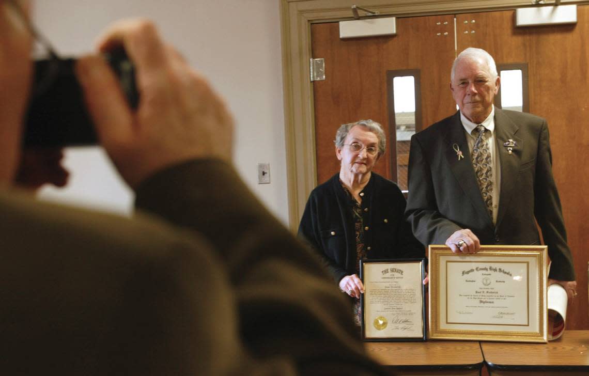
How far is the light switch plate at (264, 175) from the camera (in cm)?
362.5
